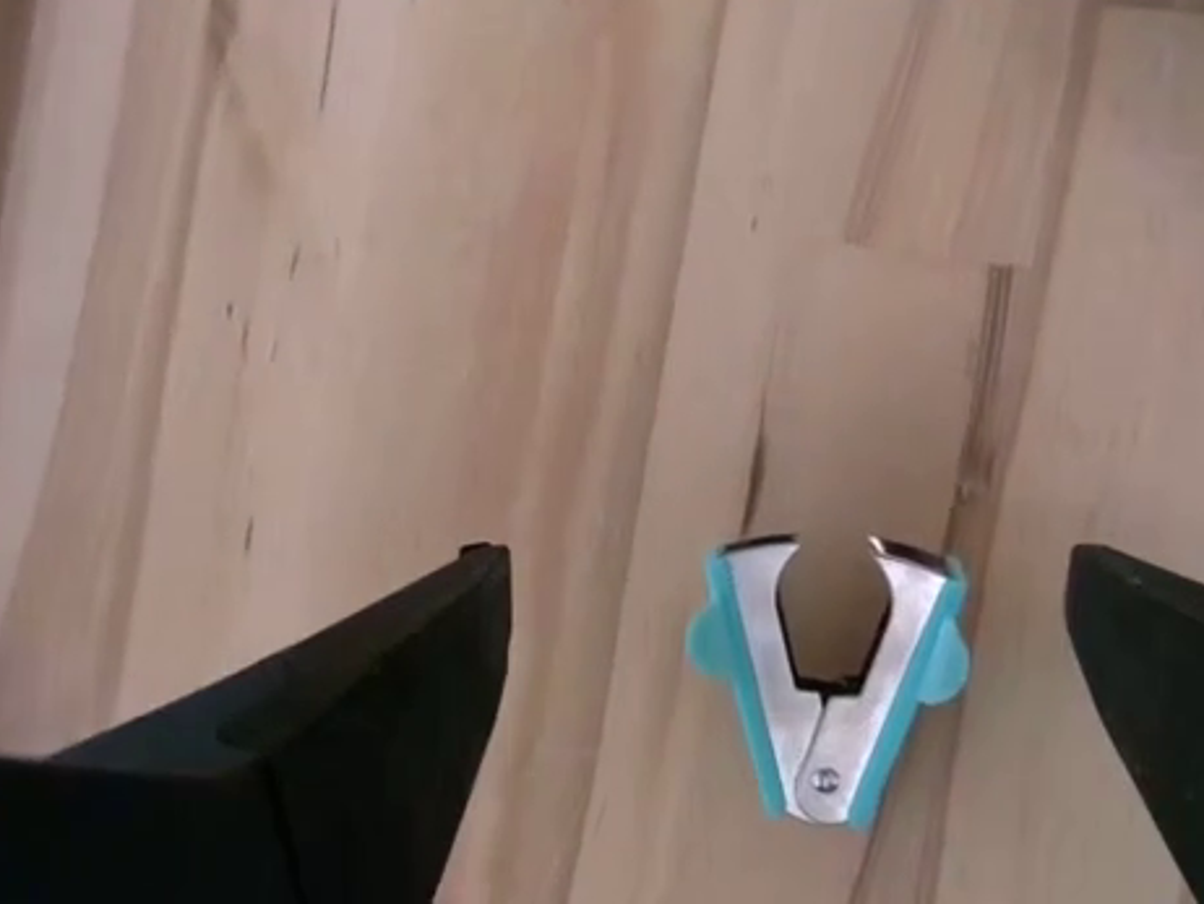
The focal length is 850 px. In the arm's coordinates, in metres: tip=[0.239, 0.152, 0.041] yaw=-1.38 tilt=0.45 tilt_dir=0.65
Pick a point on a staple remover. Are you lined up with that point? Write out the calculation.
Staple remover: pixel (863, 720)
Spot straight below the gripper: (838, 556)
Gap right in the picture ≈ 0.005 m
Gap up in the picture ≈ -0.027 m
Picture right, in the arm's axes = (cos(yaw), sin(yaw)) = (cos(-1.38), sin(-1.38)) = (0.190, -0.982)
Picture up, in the arm's axes = (-sin(yaw), cos(yaw)) = (0.982, 0.190)
Move = gap right × picture right + gap up × picture up = 0.005 × (0.190, -0.982) + (-0.027) × (0.982, 0.190) = (-0.026, -0.010) m
Target = tip + move = (0.239, 0.152) + (-0.026, -0.010) = (0.213, 0.142) m
Distance to move = √((-0.026)² + (-0.010)²) = 0.028 m
Lined up (within 0.02 m)? 0.028 ≥ 0.02, so no
